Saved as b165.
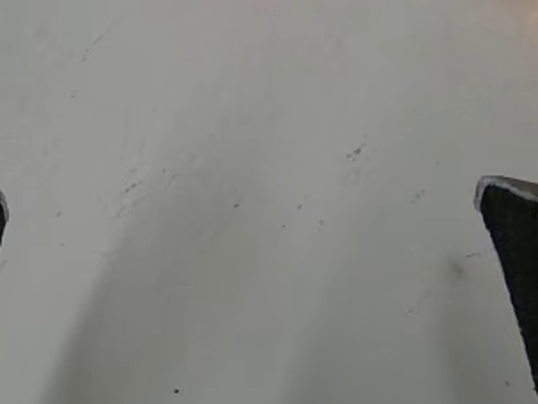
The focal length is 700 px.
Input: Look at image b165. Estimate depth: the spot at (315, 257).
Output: Approx. 15.4cm
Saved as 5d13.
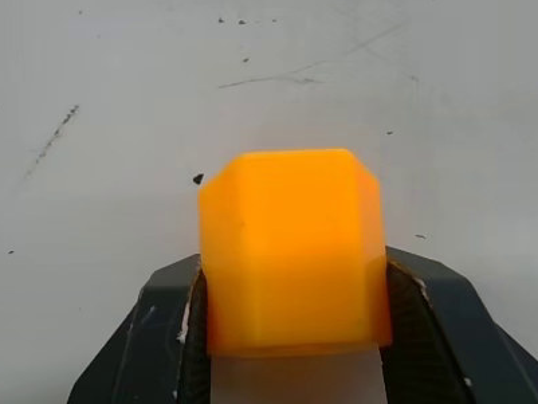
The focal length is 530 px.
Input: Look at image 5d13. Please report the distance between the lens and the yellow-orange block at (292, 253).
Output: Approx. 8.0cm
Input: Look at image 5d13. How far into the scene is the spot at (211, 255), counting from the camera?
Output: Approx. 8.7cm
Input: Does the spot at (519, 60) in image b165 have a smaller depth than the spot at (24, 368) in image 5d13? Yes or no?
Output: No
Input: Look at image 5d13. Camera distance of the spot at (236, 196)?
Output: Approx. 8.4cm
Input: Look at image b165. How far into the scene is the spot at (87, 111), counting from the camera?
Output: Approx. 16.7cm
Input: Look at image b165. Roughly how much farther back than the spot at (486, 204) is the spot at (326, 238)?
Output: Approx. 4.9cm
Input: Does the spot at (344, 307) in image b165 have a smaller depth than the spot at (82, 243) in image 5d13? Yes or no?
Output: No
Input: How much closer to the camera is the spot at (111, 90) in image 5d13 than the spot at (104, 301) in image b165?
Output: 3.0cm
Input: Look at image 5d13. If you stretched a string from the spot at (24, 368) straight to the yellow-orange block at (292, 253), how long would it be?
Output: Approx. 5.4cm
